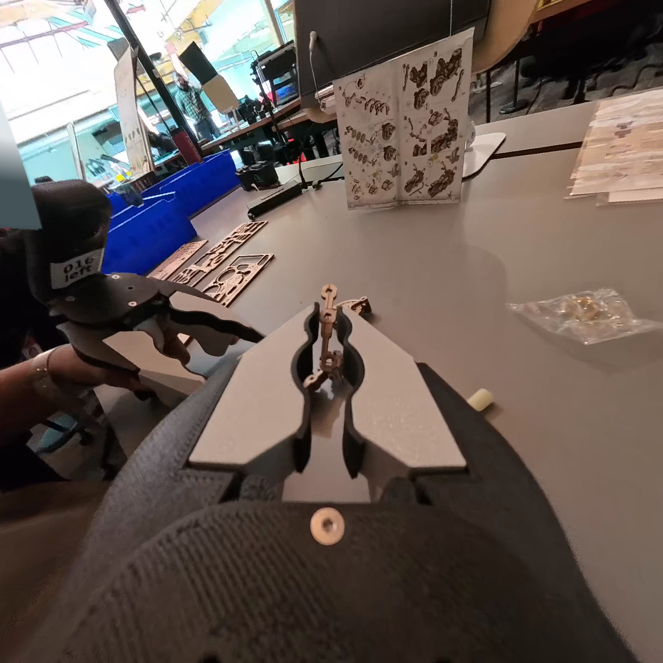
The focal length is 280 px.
Q: How much farther off is pixel x=236, y=269 than pixel x=477, y=453? Answer in millimeters.
A: 397 mm
Q: How much farther off is pixel x=33, y=457 than pixel x=59, y=551? Answer in millimeters.
A: 220 mm
Q: How much farther off is pixel x=139, y=92 than pixel x=383, y=110? Answer in millimeters.
A: 4046 mm
Q: Please estimate how far pixel x=33, y=457 lies from pixel x=43, y=370. Answer in millimeters.
A: 276 mm
Q: distance from camera to pixel x=43, y=370? Answer in millimeters.
A: 254 mm
